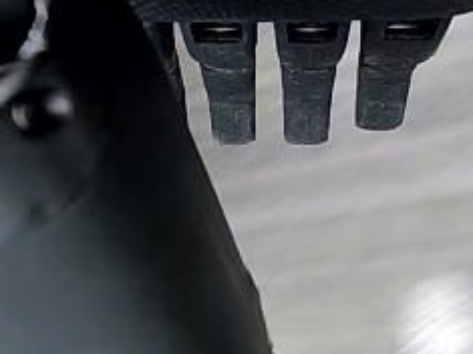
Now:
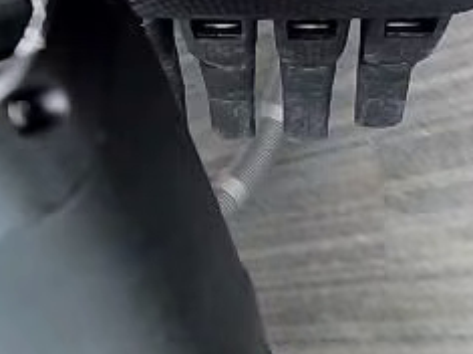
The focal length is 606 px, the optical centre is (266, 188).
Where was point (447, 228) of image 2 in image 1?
hidden
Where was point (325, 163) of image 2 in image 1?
hidden
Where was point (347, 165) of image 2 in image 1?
hidden
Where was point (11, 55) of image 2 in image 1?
on the gripper
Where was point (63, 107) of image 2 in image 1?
on the gripper
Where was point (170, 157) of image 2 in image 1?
on the gripper
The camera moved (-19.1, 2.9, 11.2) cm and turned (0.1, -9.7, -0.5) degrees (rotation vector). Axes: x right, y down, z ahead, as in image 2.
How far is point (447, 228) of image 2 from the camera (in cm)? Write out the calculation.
In image 1: hidden, so can't triangulate
Depth: about 65.4 cm
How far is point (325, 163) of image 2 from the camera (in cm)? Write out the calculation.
In image 1: hidden, so can't triangulate
Depth: about 75.6 cm
